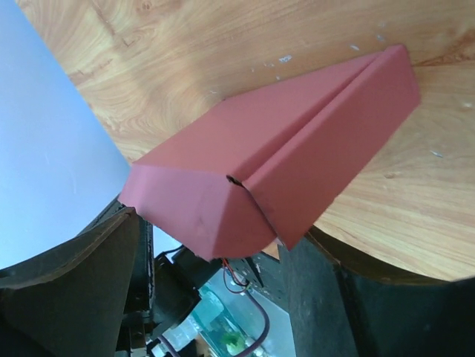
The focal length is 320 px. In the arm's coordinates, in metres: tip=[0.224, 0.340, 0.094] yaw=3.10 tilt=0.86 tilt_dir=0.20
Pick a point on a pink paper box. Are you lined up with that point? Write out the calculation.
Pink paper box: at (235, 185)
Spot straight below the gripper: (306, 123)
Offset right in the image ≈ 0.021 m (measured parallel to the ground, though from here the point appears left of the landing spot)
Offset up in the image ≈ 0.056 m (measured parallel to the ground, though from here the point appears below the landing spot)
Image right, in the arm's axes = (cos(yaw), sin(yaw)) = (cos(3.10), sin(3.10)) = (-0.999, 0.042)
Image up, in the arm's axes = (-sin(yaw), cos(yaw)) = (-0.042, -0.999)
Move = offset right × image right + offset up × image up = 0.021 × (-0.999, 0.042) + 0.056 × (-0.042, -0.999) = (-0.023, -0.055) m
Goal = tip + move = (0.224, 0.340) + (-0.023, -0.055) = (0.201, 0.285) m
Distance to move = √((-0.023)² + (-0.055)²) = 0.060 m
Lined up (within 0.02 m)? 0.060 ≥ 0.02, so no
